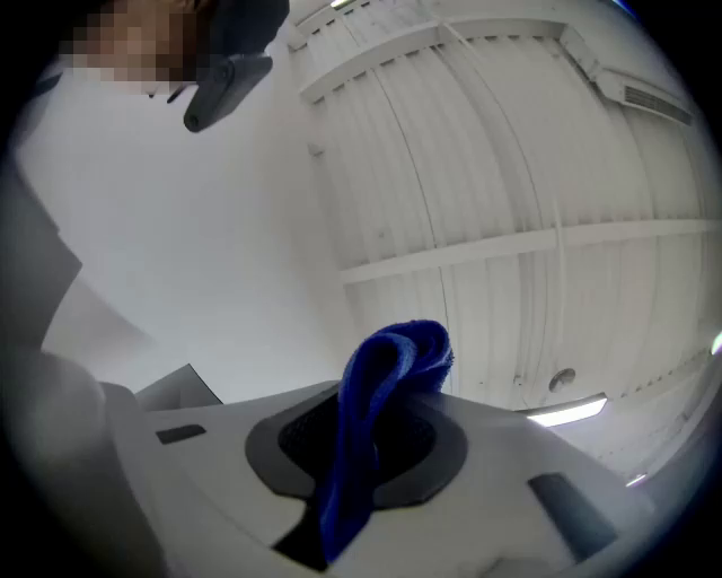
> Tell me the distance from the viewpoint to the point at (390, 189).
1039 mm
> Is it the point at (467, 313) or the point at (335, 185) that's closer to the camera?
the point at (467, 313)
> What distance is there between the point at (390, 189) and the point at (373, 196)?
129 mm
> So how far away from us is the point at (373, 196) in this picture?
1099 mm
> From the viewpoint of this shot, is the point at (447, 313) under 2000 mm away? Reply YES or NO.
YES
